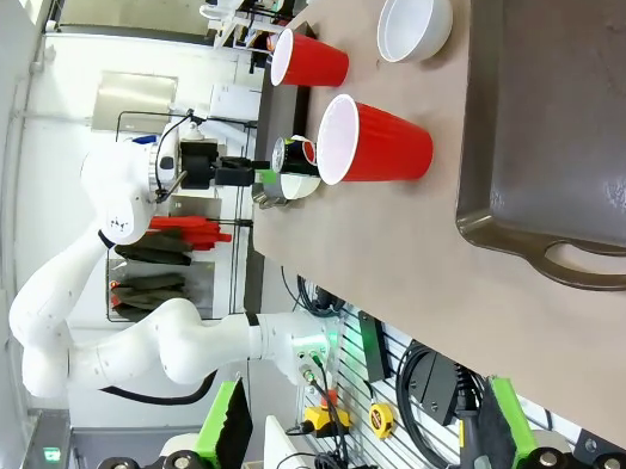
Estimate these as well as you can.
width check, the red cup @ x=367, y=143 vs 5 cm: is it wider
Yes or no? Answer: yes
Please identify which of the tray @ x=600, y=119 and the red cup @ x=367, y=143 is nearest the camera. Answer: the tray
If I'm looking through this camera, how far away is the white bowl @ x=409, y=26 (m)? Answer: Somewhere near 0.49 m.
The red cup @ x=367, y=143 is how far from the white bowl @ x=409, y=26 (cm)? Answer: About 20 cm, straight-line.
